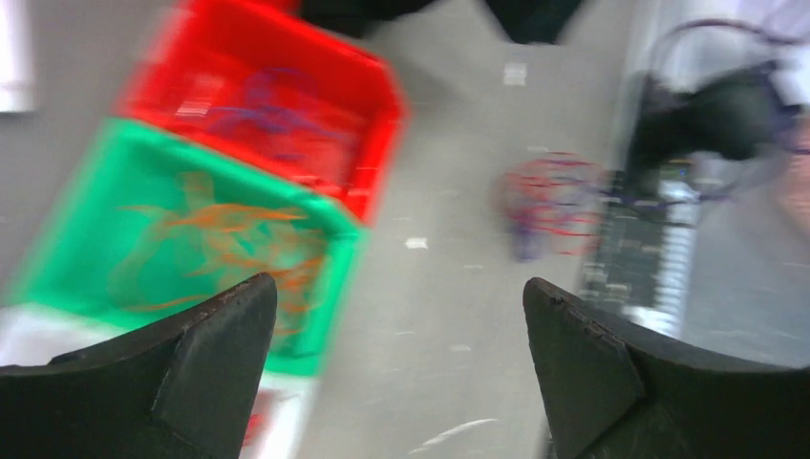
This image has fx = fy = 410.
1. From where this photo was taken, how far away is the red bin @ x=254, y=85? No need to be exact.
About 0.36 metres
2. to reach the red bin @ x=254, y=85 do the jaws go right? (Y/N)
N
